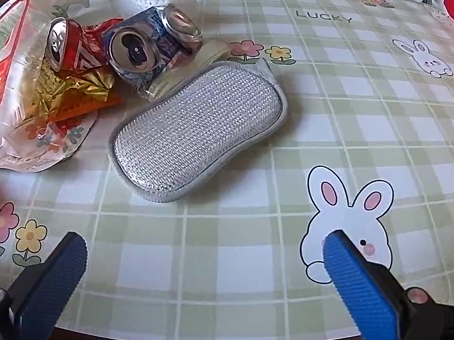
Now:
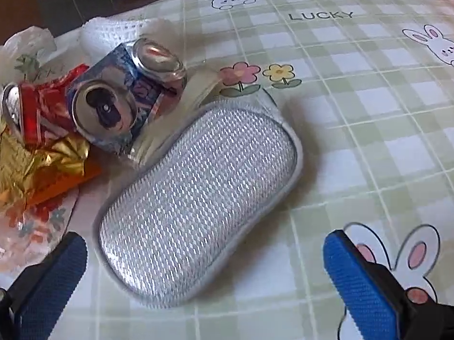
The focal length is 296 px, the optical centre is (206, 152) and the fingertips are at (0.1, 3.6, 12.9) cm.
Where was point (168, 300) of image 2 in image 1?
[165, 194]
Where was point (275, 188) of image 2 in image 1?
[261, 126]
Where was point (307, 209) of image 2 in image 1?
[284, 149]
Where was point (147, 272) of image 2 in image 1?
[150, 171]
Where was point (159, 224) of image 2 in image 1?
[166, 138]
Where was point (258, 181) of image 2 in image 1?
[249, 120]
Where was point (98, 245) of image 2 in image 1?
[112, 150]
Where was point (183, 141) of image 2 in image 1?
[193, 84]
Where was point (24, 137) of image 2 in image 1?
[62, 62]
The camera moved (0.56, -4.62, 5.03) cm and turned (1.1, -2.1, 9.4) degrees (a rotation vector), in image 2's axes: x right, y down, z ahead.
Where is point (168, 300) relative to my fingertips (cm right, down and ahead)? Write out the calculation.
Same point in image 1: (165, 194)
Lens distortion: too large to triangulate
Depth by eye ~ 15.1 cm
Right of the camera ~ -2.1 cm
Down from the camera ~ 8.4 cm
From the fingertips = (right, down, depth) - fingertips = (-2.1, 8.4, 15.1) - (0.1, 3.6, 12.9) = (-2.2, 4.8, 2.2) cm
Would the fingertips close on that exact spot? no
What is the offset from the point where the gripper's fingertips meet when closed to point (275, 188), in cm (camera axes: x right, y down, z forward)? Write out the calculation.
Same point in image 1: (261, 126)
Lens distortion: small
Corrected for the turn = (261, 126) rotated by (-1.1, 2.1, -9.4) degrees = (268, 122)
Parallax in y = 122 - 188 = -66 px
Pixels from centre = 122 - 152 = -30 px
Depth = (focal length * move down - pixels from centre * move ahead) / parallax = (296 * (-4.62) - (-30) * 5.03) / (-66) = (-1367.52 - (-150.9)) / (-66) = -1216.62 / (-66) = 18.4 cm
Right of the camera = (x - centre x) * depth / focal length = (275 - 206) * 18.4 / 296 = 4.3 cm
Down from the camera = (y - centre y) * depth / focal length = (188 - 152) * 18.4 / 296 = 2.2 cm
From the fingertips = (right, down, depth) - fingertips = (4.3, 2.2, 18.4) - (0.1, 3.6, 12.9) = (4.2, -1.4, 5.5) cm
Would the fingertips close on that exact spot? no
